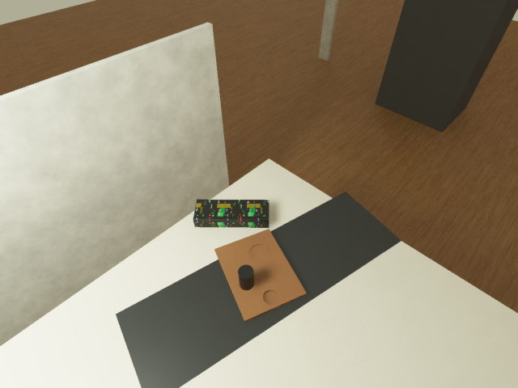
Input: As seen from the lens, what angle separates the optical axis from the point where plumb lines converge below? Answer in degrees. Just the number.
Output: 43
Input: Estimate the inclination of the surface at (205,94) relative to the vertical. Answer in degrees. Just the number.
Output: 0
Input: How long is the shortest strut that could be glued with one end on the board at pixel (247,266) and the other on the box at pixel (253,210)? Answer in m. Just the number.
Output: 0.009
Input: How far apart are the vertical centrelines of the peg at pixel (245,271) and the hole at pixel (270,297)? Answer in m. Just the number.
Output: 0.066
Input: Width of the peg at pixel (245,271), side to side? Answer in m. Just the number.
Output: 0.035
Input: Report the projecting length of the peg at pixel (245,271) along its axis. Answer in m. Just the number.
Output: 0.056
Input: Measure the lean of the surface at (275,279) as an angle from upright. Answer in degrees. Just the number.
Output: 90
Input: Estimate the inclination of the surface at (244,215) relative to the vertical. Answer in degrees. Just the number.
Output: 88
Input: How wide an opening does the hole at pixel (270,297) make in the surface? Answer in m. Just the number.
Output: 0.036
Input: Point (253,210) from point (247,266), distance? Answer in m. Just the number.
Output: 0.191
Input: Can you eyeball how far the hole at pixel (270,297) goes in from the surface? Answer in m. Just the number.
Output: 0.008
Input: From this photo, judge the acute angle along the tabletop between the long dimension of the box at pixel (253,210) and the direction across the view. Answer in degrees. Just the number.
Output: 1
